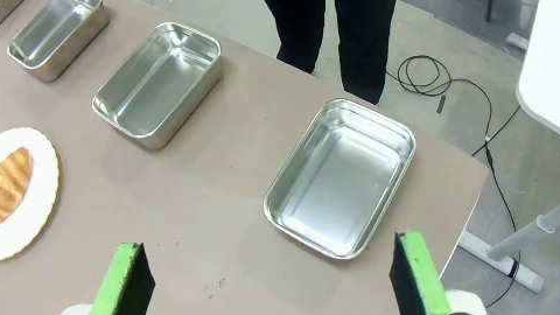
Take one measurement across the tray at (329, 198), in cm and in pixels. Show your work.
True size: about 13.3 cm
Edge pixels: (292, 153), (389, 203)
Size in pixels = sqrt((389 - 292)^2 + (203 - 153)^2) = 109 px
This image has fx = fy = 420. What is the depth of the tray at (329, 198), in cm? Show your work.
Distance = focal length * true size / size in pixels = 420 * 13.3 / 109 = 51.2 cm
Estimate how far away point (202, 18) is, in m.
1.937
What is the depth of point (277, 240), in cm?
50.9
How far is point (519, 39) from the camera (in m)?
1.560
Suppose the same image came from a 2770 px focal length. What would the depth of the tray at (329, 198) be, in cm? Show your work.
Distance = focal length * true size / size in pixels = 2770 * 13.3 / 109 = 338.0 cm
